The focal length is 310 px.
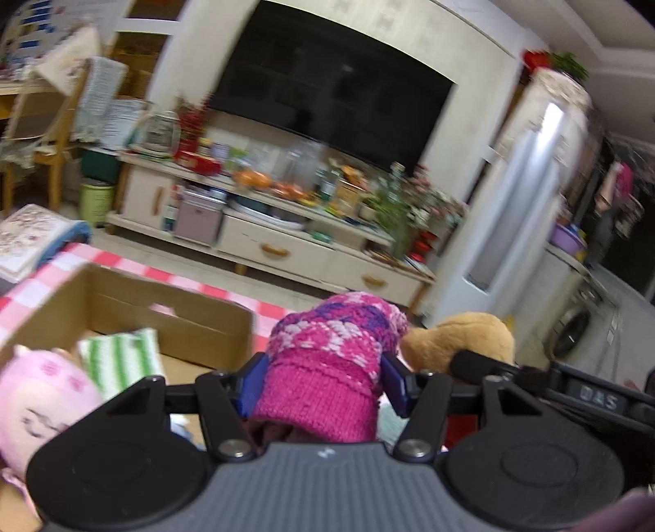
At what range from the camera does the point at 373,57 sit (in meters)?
1.17

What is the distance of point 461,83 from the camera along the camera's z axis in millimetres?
1299

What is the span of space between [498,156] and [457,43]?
2.353 feet

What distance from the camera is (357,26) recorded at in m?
1.12

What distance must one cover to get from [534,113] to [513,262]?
0.79 metres

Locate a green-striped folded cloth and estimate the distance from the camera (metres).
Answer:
(119, 360), 0.245 metres

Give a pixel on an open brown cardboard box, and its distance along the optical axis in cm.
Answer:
[172,311], 28.8 cm

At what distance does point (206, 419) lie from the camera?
69 mm

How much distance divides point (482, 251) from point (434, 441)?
1.57 metres

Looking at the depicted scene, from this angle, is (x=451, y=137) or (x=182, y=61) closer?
(x=182, y=61)

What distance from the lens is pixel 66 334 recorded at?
225mm

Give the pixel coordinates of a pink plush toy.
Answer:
(41, 397)

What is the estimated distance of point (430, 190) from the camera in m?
1.53

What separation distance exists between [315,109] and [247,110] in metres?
0.32

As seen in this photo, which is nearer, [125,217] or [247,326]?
[247,326]

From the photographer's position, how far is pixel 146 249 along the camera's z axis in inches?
47.81

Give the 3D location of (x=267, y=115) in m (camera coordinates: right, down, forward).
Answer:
(-0.274, -0.810, 1.263)

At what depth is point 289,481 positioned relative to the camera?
0.05 metres

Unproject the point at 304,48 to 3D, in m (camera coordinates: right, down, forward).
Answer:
(-0.098, -1.132, 1.117)

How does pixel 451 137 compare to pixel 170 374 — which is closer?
pixel 170 374
